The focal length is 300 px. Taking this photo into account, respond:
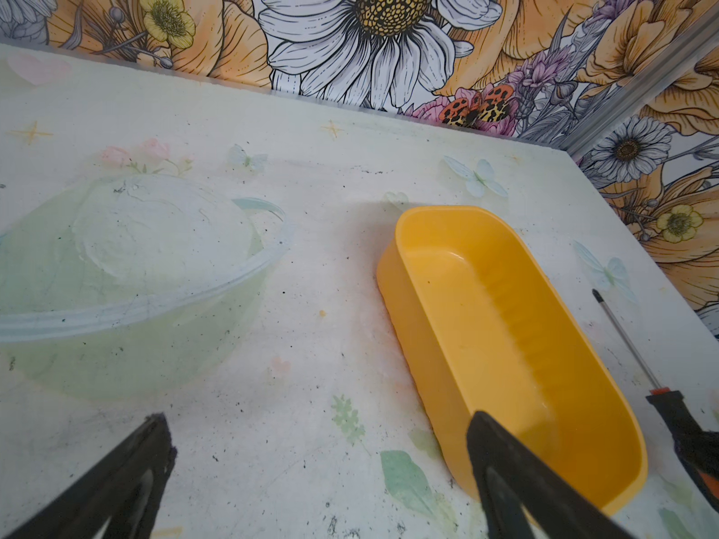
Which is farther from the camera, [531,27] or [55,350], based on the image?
[531,27]

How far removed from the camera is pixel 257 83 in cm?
42.8

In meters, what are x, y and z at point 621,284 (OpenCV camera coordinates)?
(0.399, 0.020, 0.523)

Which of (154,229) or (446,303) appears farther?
(446,303)

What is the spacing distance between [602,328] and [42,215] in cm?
62.5

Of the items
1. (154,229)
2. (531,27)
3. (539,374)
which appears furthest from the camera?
(531,27)

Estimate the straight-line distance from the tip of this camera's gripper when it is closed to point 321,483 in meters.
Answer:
0.151

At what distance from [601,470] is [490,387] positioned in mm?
89

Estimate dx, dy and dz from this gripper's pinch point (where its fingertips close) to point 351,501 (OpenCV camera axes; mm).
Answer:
(5, 103, 123)

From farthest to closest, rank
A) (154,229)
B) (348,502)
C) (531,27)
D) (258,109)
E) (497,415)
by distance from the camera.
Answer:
1. (531,27)
2. (258,109)
3. (497,415)
4. (154,229)
5. (348,502)

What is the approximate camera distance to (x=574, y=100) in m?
0.664

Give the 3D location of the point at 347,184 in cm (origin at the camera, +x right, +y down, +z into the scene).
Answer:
(-1.8, -10.0, 37.8)

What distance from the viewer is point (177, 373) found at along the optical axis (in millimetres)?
205

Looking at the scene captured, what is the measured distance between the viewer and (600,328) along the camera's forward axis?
0.443 meters

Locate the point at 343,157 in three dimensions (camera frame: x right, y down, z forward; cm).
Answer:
(-2.3, -14.1, 40.2)

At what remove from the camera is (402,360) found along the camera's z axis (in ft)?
0.952

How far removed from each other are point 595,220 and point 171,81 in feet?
2.344

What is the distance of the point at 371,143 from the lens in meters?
0.443

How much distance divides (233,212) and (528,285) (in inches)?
12.25

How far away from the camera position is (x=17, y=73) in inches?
10.19

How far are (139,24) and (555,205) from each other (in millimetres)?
671

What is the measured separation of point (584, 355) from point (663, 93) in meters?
0.639

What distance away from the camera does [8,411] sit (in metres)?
0.157

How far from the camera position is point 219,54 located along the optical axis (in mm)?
381

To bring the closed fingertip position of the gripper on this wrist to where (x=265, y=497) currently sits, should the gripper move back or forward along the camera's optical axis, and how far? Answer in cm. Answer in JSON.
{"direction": "forward", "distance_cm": 10.2}

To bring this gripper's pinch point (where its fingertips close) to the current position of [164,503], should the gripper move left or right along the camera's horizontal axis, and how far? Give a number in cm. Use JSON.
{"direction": "left", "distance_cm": 10.4}

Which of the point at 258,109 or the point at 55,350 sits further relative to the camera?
the point at 258,109
